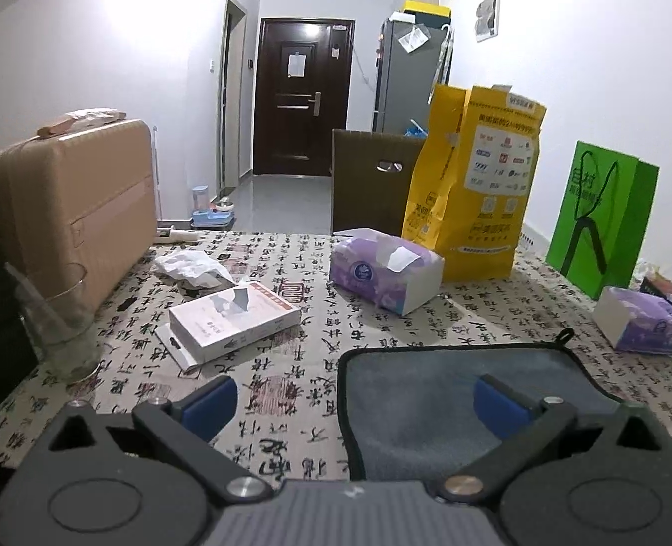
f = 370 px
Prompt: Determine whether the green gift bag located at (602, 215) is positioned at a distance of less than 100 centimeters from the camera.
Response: yes

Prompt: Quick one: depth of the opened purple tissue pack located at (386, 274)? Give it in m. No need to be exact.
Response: 0.46 meters

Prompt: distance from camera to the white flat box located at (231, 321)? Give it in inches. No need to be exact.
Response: 16 inches

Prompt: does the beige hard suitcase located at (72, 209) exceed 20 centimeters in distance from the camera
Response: yes

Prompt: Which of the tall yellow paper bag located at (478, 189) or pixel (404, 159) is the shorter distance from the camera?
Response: the tall yellow paper bag located at (478, 189)

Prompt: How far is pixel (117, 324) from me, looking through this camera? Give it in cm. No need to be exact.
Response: 40 centimeters

